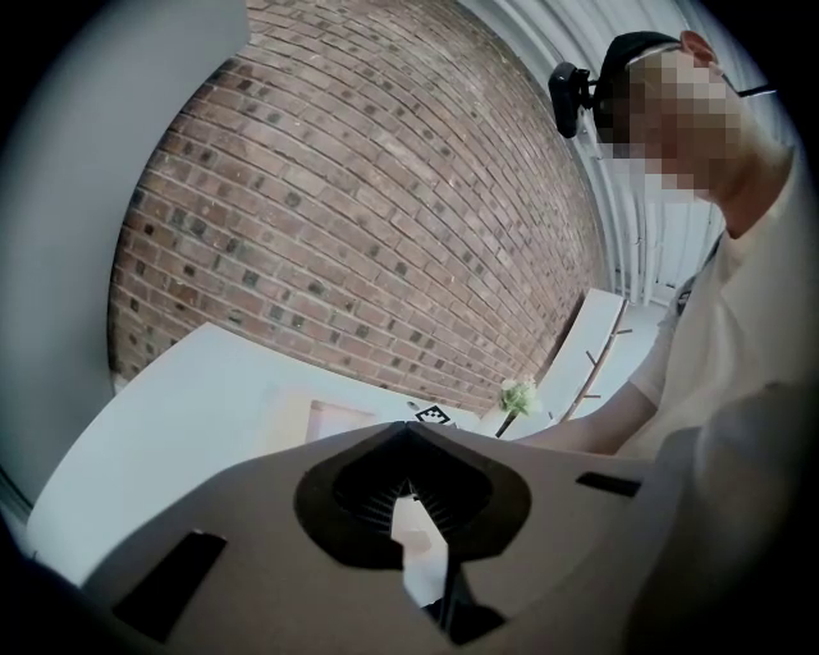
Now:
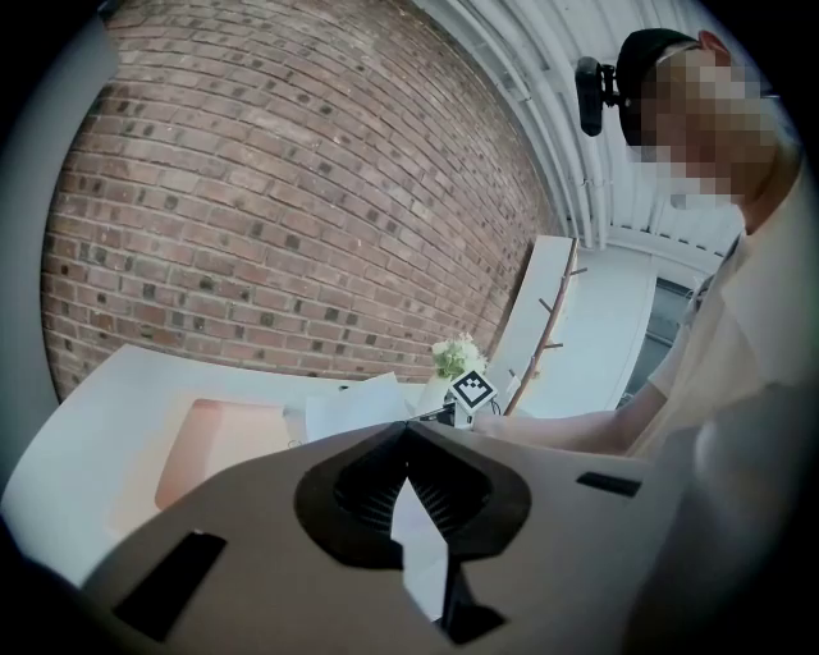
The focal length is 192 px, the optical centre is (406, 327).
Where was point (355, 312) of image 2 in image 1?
[434, 338]
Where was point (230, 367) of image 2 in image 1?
[316, 367]
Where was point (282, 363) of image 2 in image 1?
[362, 372]
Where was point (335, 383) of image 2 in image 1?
[403, 397]
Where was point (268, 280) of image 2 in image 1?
[373, 297]
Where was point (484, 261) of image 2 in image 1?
[542, 307]
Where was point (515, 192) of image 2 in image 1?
[577, 246]
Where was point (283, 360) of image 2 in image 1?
[364, 369]
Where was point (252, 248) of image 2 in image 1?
[366, 266]
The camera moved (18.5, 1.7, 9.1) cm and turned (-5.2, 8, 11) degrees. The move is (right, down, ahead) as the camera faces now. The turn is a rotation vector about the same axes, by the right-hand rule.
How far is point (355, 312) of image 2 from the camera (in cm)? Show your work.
In image 1: (434, 338)
Lens distortion: small
With the camera's turn undone = (434, 338) rotated by (5.2, -8, -11) degrees = (407, 318)
Disparity in x = 407 - 355 = 52 px
Pixels from centre = 407 - 406 = 1 px
Depth = (focal length · move right - pixels from centre · move ahead) / disparity = (192 · 18.5 - 1 · 9.1) / 52 = (3552 - 9.1) / 52 = 3542.9 / 52 = 68.1 cm
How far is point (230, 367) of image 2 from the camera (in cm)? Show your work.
In image 1: (316, 367)
Lens distortion: too large to triangulate
Depth by eye ≈ 45.9 cm
